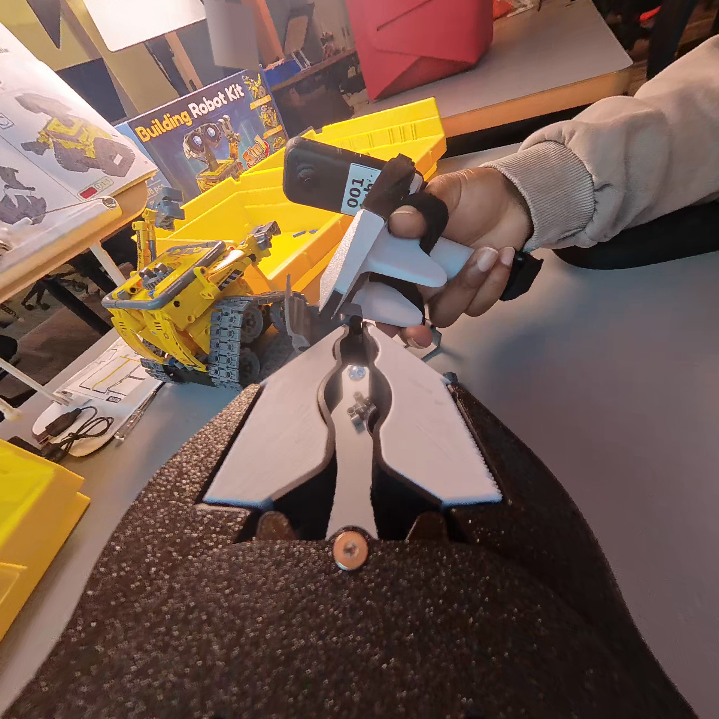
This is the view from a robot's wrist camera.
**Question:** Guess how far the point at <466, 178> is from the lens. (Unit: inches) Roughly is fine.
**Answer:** 8 inches from the camera.

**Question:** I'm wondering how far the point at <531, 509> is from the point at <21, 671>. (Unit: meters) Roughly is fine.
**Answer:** About 0.33 meters apart.

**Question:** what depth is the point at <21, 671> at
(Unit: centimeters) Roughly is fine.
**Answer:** Roughly 19 centimeters.

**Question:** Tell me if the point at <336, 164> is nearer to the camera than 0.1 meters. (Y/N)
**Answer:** N

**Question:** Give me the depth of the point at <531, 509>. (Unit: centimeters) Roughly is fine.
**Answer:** It's roughly 6 centimeters from the lens.

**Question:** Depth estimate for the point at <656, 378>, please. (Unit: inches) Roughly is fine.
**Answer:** Its depth is about 8 inches.

